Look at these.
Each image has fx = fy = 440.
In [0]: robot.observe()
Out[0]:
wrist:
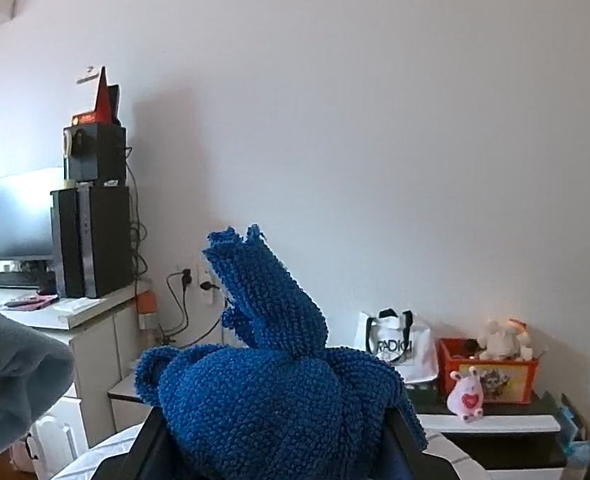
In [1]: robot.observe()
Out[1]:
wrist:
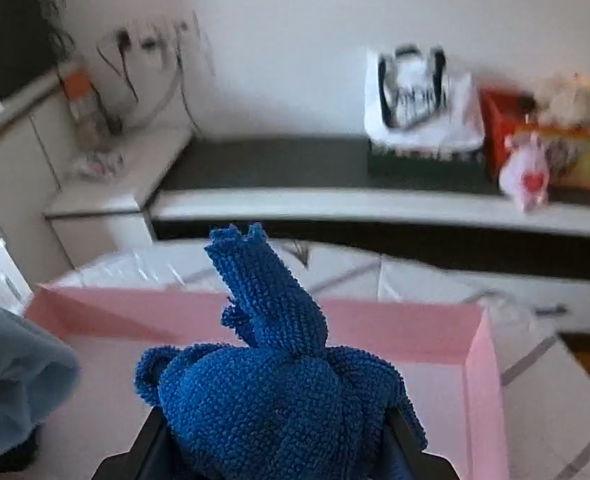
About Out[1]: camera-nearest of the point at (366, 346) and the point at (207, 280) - the point at (366, 346)
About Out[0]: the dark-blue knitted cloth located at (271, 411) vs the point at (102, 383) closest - the dark-blue knitted cloth located at (271, 411)
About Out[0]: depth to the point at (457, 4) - 4.8 ft
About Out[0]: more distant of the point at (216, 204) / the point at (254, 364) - the point at (216, 204)
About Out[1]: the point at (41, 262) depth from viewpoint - 3.4 ft
